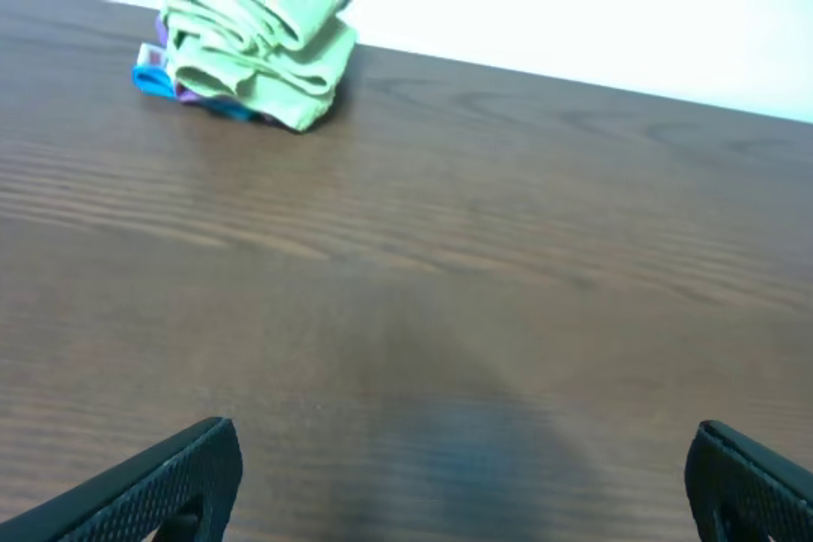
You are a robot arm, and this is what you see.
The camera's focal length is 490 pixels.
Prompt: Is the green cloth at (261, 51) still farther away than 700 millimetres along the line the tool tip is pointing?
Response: no

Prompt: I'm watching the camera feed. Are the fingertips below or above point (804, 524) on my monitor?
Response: above

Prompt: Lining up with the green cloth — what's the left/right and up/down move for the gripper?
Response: 147 millimetres left, 60 millimetres up

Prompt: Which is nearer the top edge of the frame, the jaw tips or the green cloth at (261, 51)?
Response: the green cloth at (261, 51)

